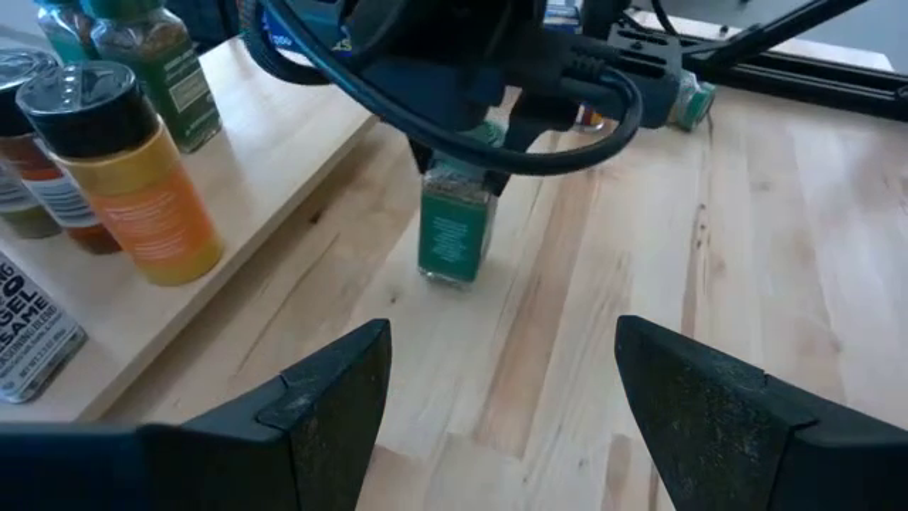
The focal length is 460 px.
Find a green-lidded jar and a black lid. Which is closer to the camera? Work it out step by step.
Green-lidded jar: at (458, 193), depth: about 26.3 cm
Black lid: at (82, 104), depth: about 18.3 cm
Depths: 18.3 < 26.3
Closer: black lid
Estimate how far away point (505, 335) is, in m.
0.30
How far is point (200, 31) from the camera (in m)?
2.19
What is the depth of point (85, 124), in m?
0.18
